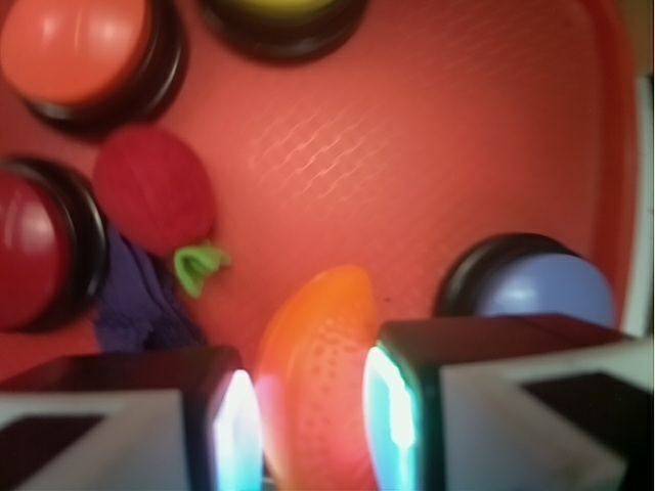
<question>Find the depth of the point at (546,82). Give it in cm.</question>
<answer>17.1 centimeters from the camera.</answer>
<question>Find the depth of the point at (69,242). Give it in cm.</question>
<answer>13.8 centimeters from the camera.</answer>
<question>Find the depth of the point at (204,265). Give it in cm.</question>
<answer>14.0 centimeters from the camera.</answer>
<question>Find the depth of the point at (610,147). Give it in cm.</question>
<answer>17.1 centimeters from the camera.</answer>
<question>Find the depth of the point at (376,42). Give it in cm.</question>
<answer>16.4 centimeters from the camera.</answer>
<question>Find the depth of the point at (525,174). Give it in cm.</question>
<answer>17.3 centimeters from the camera.</answer>
